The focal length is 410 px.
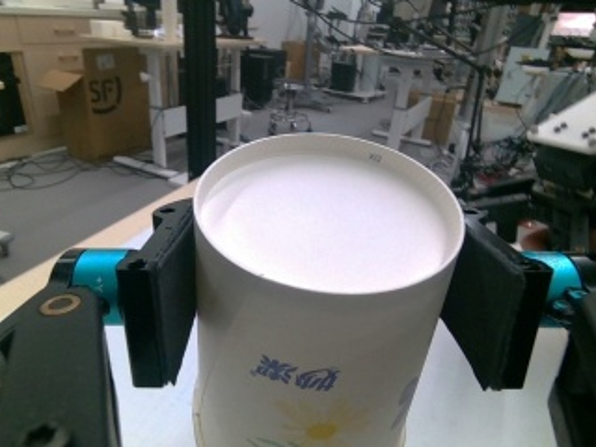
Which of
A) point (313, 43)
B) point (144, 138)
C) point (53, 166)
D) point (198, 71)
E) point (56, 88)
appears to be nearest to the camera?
point (198, 71)

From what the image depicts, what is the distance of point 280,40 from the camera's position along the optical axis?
4.874 m

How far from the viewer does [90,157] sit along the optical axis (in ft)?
7.891

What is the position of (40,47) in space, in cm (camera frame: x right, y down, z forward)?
(-155.8, -106.3, 234.3)

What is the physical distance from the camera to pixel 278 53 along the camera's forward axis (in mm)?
4582

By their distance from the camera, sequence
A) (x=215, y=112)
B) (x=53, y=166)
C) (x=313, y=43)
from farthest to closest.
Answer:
(x=313, y=43), (x=53, y=166), (x=215, y=112)

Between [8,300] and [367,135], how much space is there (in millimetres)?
3349

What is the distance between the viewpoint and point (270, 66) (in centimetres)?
424.8

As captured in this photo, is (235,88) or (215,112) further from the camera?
(235,88)

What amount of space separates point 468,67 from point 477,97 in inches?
5.41

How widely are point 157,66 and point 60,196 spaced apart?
2.750 feet

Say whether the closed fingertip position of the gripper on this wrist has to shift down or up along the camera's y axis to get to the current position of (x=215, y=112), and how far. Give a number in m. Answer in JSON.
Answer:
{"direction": "up", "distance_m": 0.401}

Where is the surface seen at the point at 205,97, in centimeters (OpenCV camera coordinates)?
(-31.5, -42.8, 136.0)

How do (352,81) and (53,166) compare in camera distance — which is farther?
(352,81)

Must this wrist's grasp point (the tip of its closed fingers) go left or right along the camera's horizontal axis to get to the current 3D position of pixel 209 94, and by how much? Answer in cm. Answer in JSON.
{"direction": "left", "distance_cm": 30.7}

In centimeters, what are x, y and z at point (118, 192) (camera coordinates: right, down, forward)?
(-95.6, -16.4, 209.8)

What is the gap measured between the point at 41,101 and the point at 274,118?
1.780 m

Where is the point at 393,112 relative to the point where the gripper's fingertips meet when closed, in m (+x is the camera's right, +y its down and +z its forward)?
(0.598, -0.709, 2.474)

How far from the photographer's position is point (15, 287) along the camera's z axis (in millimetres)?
425

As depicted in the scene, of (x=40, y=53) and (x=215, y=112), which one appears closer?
(x=215, y=112)

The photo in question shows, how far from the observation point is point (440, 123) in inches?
129.00

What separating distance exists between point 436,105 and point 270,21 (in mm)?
2401

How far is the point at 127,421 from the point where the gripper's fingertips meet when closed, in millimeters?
263

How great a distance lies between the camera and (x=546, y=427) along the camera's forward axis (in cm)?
33.0

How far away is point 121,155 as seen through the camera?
2531mm

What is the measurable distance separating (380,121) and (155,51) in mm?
2484

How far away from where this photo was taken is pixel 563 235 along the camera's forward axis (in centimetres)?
32.6
